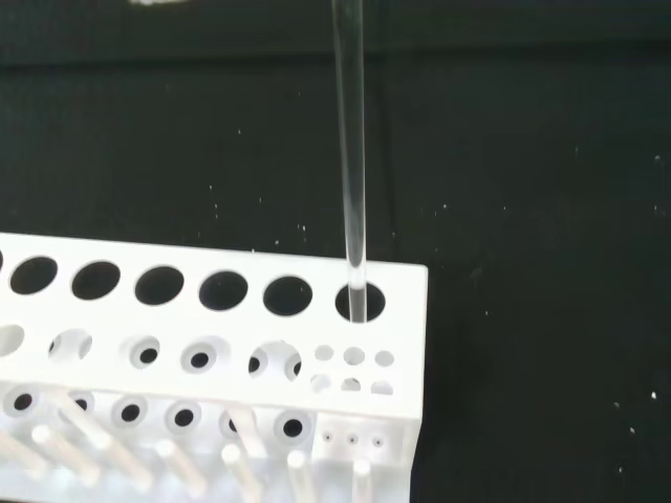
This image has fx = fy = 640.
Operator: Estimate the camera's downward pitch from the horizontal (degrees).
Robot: 57
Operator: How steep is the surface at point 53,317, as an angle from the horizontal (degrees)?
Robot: 1
